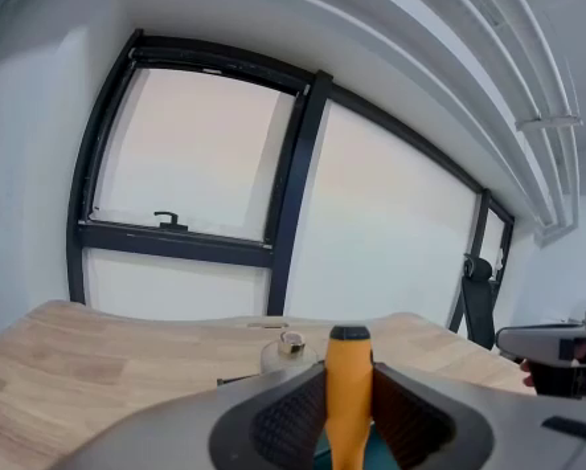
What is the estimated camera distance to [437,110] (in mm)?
736

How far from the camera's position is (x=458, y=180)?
46.80 inches

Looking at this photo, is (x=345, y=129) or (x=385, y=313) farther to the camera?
(x=385, y=313)

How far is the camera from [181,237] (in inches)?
29.32

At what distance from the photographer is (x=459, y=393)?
0.137ft

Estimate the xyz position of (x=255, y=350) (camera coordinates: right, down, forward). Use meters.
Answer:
(-0.090, 0.244, 0.396)

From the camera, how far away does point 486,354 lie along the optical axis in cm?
36.2

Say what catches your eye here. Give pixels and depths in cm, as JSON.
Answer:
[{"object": "screwdriver", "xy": [347, 412], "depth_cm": 7.8}]

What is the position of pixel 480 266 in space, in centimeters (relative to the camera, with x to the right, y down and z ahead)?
(103.3, 14.2, 79.2)

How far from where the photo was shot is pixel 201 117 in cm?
75.4

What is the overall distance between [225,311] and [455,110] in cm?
143.3

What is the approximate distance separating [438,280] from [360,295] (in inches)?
28.97

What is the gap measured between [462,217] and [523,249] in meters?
1.19

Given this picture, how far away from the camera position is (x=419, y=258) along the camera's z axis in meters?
1.13

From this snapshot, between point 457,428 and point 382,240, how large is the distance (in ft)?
3.61

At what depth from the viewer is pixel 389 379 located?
0.07 meters

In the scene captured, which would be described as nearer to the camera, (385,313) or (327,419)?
(327,419)
